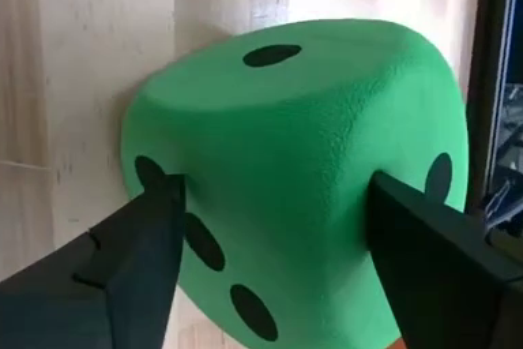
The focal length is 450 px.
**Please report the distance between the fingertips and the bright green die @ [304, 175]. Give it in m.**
0.024

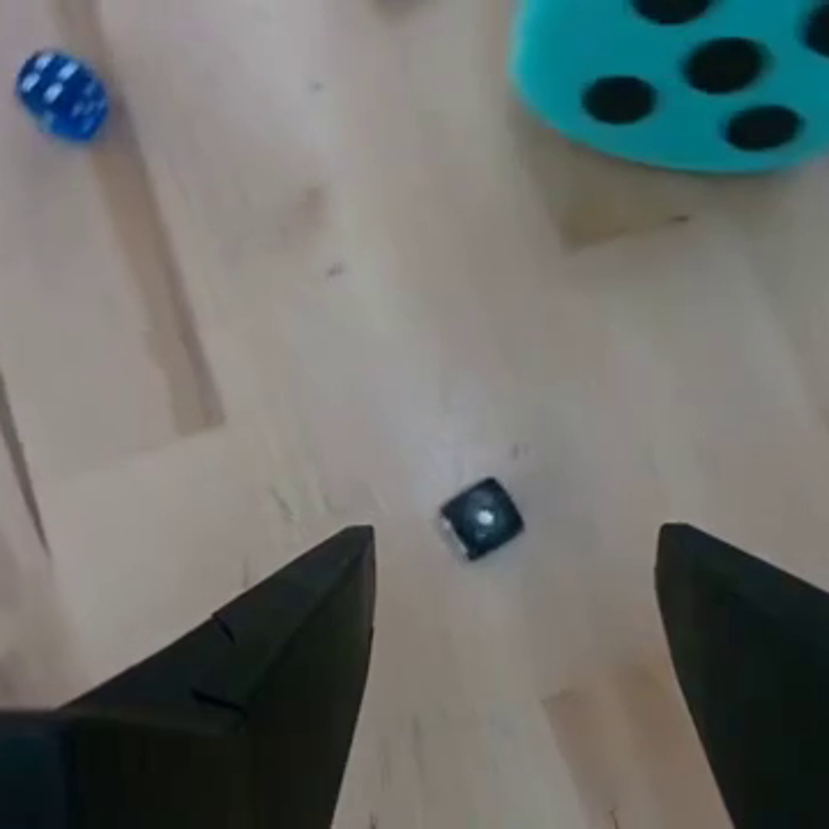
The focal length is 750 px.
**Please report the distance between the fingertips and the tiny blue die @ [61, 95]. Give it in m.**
0.150

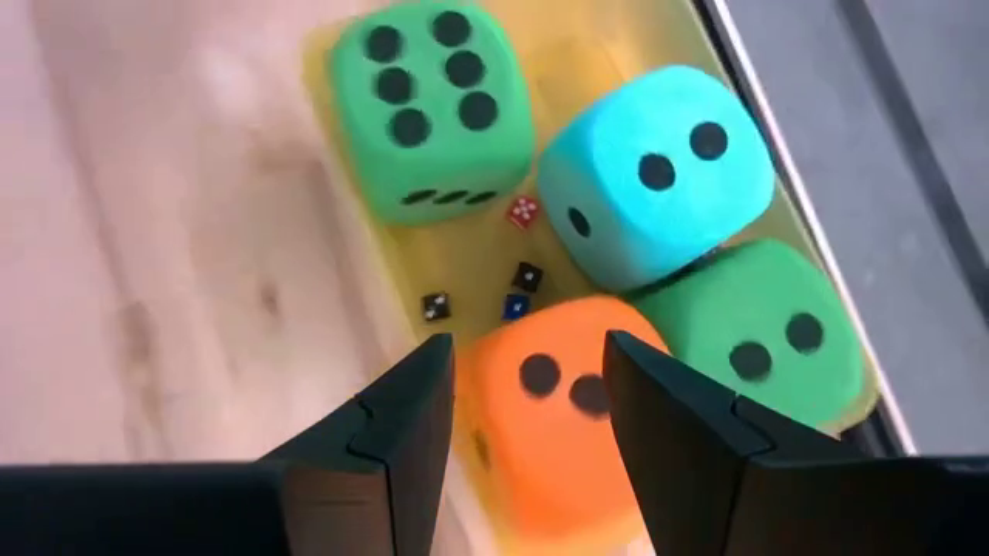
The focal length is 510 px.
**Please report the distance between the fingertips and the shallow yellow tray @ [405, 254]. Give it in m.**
0.179

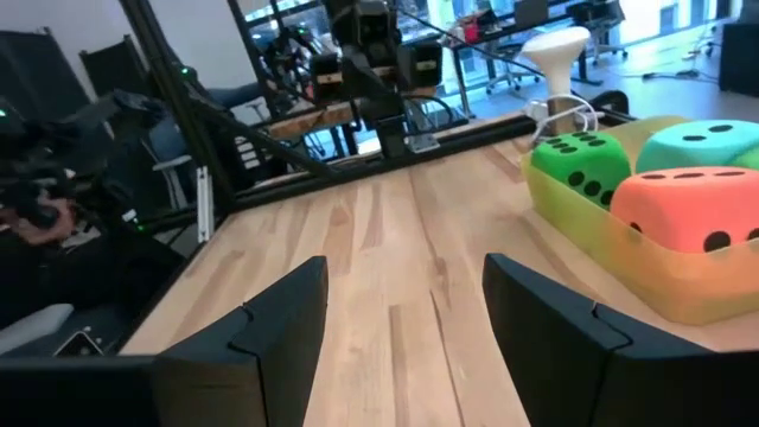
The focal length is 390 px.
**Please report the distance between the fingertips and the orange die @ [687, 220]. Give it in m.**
0.243

